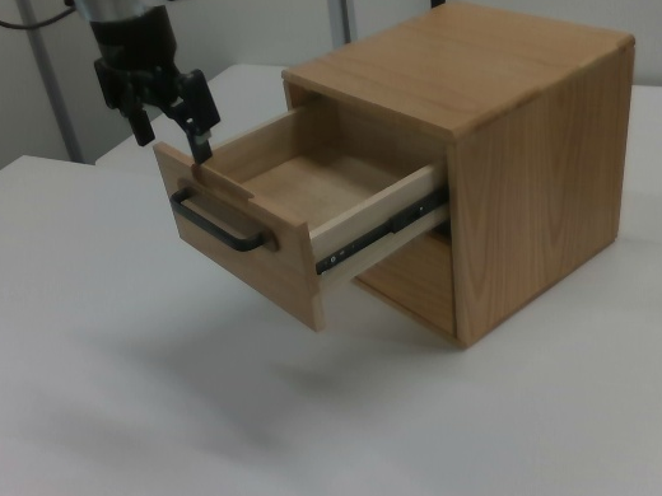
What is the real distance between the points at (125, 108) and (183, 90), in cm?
11.7
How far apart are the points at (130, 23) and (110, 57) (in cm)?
4.1
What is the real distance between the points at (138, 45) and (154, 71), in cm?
3.6
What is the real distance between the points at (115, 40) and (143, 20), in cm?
3.2
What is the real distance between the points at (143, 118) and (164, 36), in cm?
13.4
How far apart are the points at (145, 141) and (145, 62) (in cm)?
14.1
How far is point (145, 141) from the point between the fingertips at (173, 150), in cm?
4.3
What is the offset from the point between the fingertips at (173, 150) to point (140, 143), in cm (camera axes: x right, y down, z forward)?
-4.0, -1.0, 1.5
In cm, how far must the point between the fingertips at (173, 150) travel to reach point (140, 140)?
4.5
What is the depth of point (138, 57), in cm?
74.7
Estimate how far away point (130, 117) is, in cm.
85.6
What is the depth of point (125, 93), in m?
0.81
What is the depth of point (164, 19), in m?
0.75
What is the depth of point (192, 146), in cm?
80.9
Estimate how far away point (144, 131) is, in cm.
87.1
